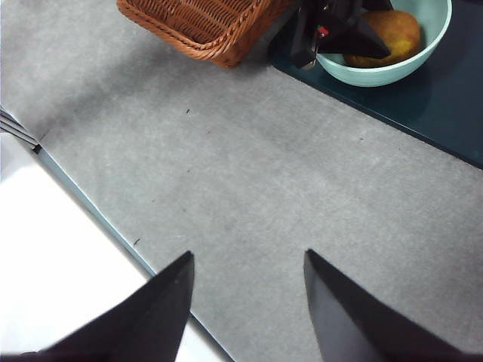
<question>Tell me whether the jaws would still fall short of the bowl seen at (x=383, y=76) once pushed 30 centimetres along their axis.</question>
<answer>no</answer>
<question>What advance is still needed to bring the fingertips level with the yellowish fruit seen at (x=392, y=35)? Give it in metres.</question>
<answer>0.218 metres</answer>
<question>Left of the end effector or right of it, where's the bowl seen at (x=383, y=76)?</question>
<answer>right</answer>
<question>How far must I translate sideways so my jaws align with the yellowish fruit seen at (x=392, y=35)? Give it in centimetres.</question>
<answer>right: 12.6 centimetres</answer>
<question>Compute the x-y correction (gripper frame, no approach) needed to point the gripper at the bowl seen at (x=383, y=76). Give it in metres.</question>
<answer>right: 0.115 metres, up: 0.049 metres</answer>
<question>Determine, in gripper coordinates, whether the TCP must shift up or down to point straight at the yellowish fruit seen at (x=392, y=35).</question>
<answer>up</answer>
